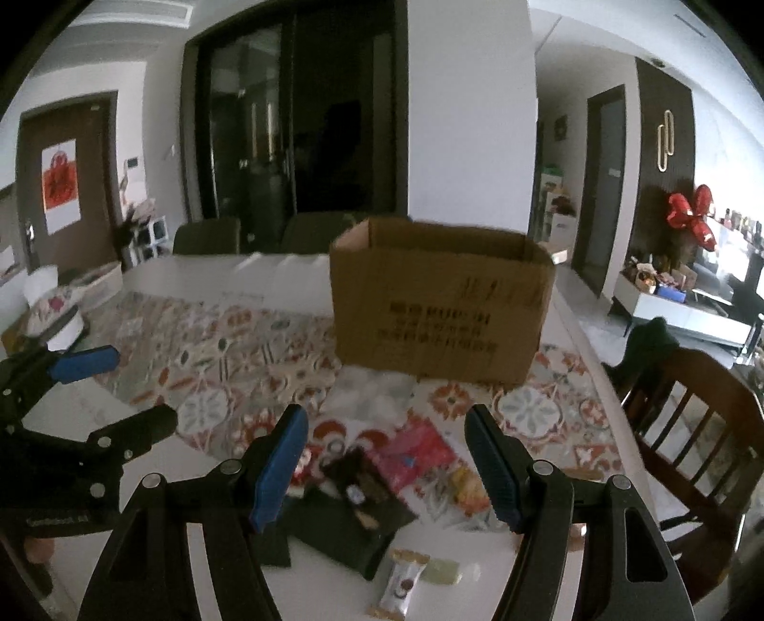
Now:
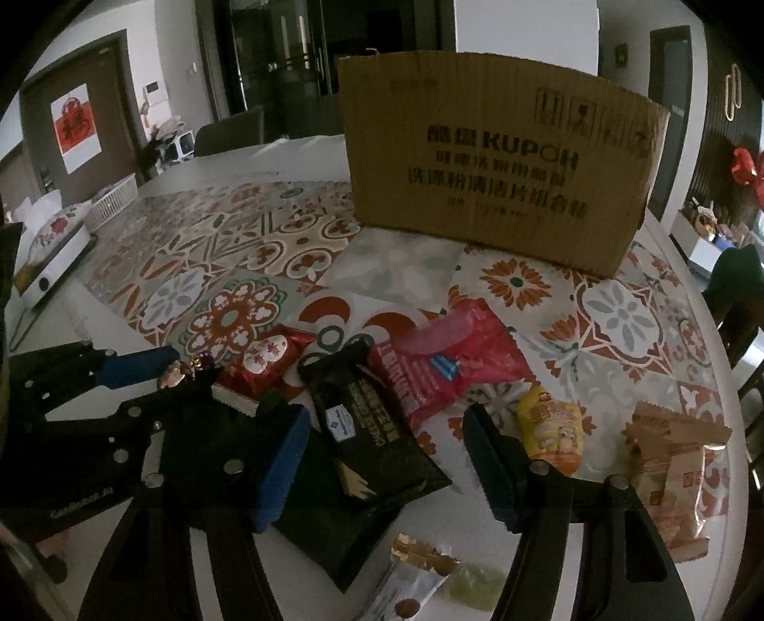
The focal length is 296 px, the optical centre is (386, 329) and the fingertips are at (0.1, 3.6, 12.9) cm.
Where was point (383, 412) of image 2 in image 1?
[378, 486]
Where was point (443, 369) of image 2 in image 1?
[407, 461]
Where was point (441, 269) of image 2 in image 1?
[401, 396]
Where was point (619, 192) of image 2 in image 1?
[520, 332]
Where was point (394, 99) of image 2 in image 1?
[366, 285]
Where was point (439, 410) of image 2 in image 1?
[408, 483]
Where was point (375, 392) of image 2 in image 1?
[371, 477]
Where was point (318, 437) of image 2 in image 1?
[342, 502]
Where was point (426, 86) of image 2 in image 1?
[388, 277]
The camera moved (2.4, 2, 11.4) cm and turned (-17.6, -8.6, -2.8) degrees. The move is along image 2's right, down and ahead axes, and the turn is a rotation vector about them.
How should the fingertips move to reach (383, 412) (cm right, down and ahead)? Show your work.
In image 1: (378, 486)
Lens distortion: too large to triangulate
Depth by eye ≈ 12.0 cm
Right of the camera = (x - centre x) · depth / focal length = (383 - 386) · 12.0 / 296 = -0.1 cm
Down from the camera = (y - centre y) · depth / focal length = (412 - 329) · 12.0 / 296 = 3.4 cm
Offset = (right, down, depth) - fingertips = (-0.1, 3.4, 12.0) - (0.1, 3.6, 12.9) = (-0.2, -0.2, -0.9) cm
Between the fingers? yes
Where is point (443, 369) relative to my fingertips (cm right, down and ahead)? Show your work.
In image 1: (407, 461)
Lens distortion: small
With the camera's turn undone = (407, 461) rotated by (17.6, 8.6, 2.8) degrees = (445, 366)
Parallax in y = 366 - 369 = -3 px, too small to triangulate
Depth by eye ≈ 13.0 cm
Right of the camera = (x - centre x) · depth / focal length = (443 - 386) · 13.0 / 296 = 2.5 cm
Down from the camera = (y - centre y) · depth / focal length = (369 - 329) · 13.0 / 296 = 1.8 cm
Offset = (right, down, depth) - fingertips = (2.5, 1.8, 13.0) - (0.1, 3.6, 12.9) = (2.4, -1.8, 0.1) cm
Between the fingers? maybe
